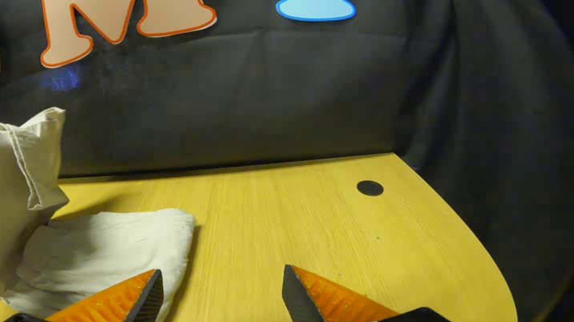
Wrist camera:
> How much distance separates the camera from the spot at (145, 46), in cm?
~39.0 centimetres
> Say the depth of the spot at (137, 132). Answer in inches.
~19.0 inches
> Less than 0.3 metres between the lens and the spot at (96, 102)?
No
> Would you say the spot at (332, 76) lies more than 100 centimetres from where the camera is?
No
